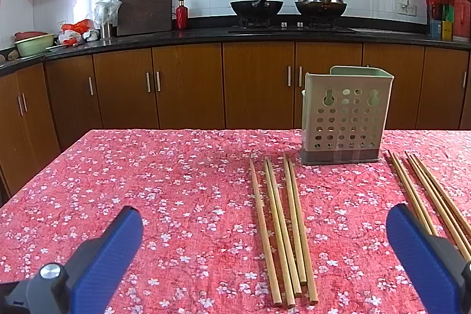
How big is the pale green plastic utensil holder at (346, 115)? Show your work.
Actual size ≈ 15.9 cm
Edges: (345, 163), (349, 66)
Size in pixels = √((349 - 345)² + (163 - 66)²) = 97 px
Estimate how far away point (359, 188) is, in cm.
39.0
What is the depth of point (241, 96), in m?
1.584
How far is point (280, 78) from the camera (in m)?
1.561
